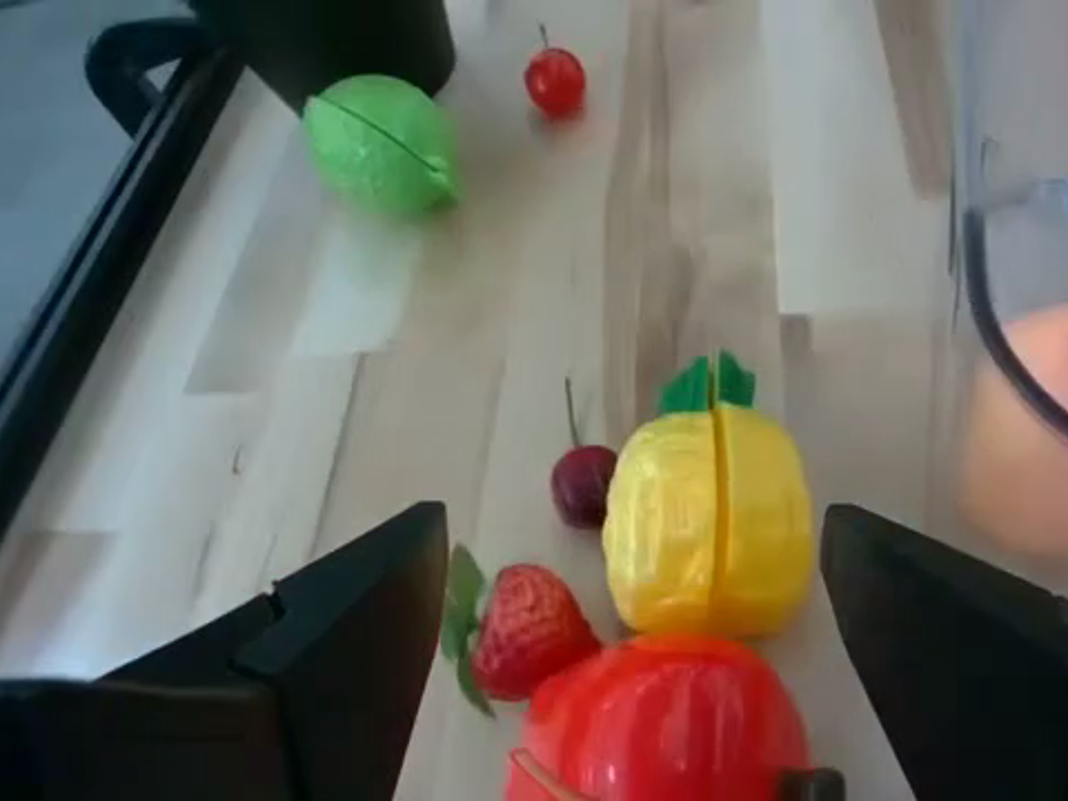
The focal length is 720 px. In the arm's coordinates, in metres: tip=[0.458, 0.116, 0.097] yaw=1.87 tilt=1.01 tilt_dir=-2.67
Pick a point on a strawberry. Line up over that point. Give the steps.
Strawberry: at (519, 635)
Where the gripper would land: (684, 633)
Error right in the picture ≈ -0.039 m
Error up in the picture ≈ 0.007 m
Picture right, in the arm's axes = (cos(yaw), sin(yaw)) = (cos(1.87), sin(1.87)) = (-0.295, 0.956)
Picture up, in the arm's axes = (-sin(yaw), cos(yaw)) = (-0.956, -0.295)
Move = error right * picture right + error up * picture up = -0.039 * (-0.295, 0.956) + 0.007 * (-0.956, -0.295) = (0.005, -0.039) m
Target = tip + move = (0.458, 0.116) + (0.005, -0.039) = (0.463, 0.077) m
Length of the move = sqrt(0.005^2 + (-0.039)^2) = 0.039 m
Lined up already (within 0.02 m)? 0.039 >= 0.02, so no
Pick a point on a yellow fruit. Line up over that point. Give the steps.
Yellow fruit: at (710, 523)
Where the gripper would land: (684, 633)
Error right in the picture ≈ 0.008 m
Error up in the picture ≈ 0.020 m
Picture right, in the arm's axes = (cos(yaw), sin(yaw)) = (cos(1.87), sin(1.87)) = (-0.295, 0.956)
Picture up, in the arm's axes = (-sin(yaw), cos(yaw)) = (-0.956, -0.295)
Move = error right * picture right + error up * picture up = 0.008 * (-0.295, 0.956) + 0.020 * (-0.956, -0.295) = (-0.021, 0.002) m
Target = tip + move = (0.458, 0.116) + (-0.021, 0.002) = (0.437, 0.118) m
Length of the move = sqrt((-0.021)^2 + 0.002^2) = 0.021 m
Lined up already (within 0.02 m)? 0.021 >= 0.02, so no
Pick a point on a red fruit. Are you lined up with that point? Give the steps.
Red fruit: at (666, 717)
Where the gripper would land: (684, 633)
Error right in the picture ≈ -0.003 m
Error up in the picture ≈ -0.018 m
Picture right, in the arm's axes = (cos(yaw), sin(yaw)) = (cos(1.87), sin(1.87)) = (-0.295, 0.956)
Picture up, in the arm's axes = (-sin(yaw), cos(yaw)) = (-0.956, -0.295)
Move = error right * picture right + error up * picture up = -0.003 * (-0.295, 0.956) + (-0.018) * (-0.956, -0.295) = (0.018, 0.002) m
Target = tip + move = (0.458, 0.116) + (0.018, 0.002) = (0.476, 0.118) m
Length of the move = sqrt(0.018^2 + 0.002^2) = 0.018 m
Lined up (within 0.02 m)? 0.018 < 0.02, so yes
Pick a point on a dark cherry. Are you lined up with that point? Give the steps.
Dark cherry: at (584, 483)
Where the gripper would land: (684, 633)
Error right in the picture ≈ -0.024 m
Error up in the picture ≈ 0.047 m
Picture right, in the arm's axes = (cos(yaw), sin(yaw)) = (cos(1.87), sin(1.87)) = (-0.295, 0.956)
Picture up, in the arm's axes = (-sin(yaw), cos(yaw)) = (-0.956, -0.295)
Move = error right * picture right + error up * picture up = -0.024 * (-0.295, 0.956) + 0.047 * (-0.956, -0.295) = (-0.038, -0.037) m
Target = tip + move = (0.458, 0.116) + (-0.038, -0.037) = (0.420, 0.079) m
Length of the move = sqrt((-0.038)^2 + (-0.037)^2) = 0.053 m
Lined up (within 0.02 m)? 0.053 >= 0.02, so no
